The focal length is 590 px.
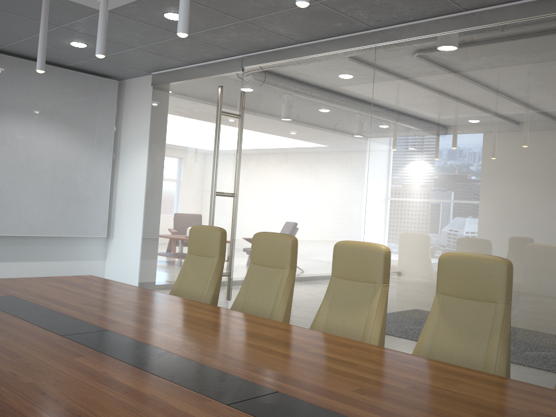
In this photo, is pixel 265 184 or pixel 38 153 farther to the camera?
pixel 38 153

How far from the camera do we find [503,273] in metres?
3.26

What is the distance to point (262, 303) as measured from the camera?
4396mm

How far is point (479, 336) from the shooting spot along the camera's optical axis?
3267 mm

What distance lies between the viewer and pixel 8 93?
8060 millimetres

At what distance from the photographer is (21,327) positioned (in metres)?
3.01

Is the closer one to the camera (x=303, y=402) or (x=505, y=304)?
(x=303, y=402)

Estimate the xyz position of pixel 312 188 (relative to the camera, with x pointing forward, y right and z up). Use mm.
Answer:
(6544, 384, 226)

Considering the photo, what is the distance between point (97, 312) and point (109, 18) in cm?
387

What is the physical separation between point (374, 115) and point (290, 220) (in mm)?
1563

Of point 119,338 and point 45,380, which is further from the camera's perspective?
point 119,338

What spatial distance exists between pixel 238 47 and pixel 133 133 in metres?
2.85

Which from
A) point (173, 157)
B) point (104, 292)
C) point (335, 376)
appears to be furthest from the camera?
point (173, 157)

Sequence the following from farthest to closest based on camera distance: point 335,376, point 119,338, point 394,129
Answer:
point 394,129
point 119,338
point 335,376

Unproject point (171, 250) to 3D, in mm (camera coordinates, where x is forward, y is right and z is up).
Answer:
(8260, -1488, -589)

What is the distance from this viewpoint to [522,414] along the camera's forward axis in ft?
7.13

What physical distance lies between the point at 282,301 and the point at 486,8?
319 cm

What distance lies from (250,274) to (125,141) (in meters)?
5.42

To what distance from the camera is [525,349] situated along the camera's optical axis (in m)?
4.88

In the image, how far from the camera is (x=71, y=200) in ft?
28.9

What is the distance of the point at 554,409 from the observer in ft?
7.40

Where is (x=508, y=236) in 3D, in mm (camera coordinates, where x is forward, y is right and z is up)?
(5021, 1960, -239)

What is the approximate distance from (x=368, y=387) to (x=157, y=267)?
6438 millimetres
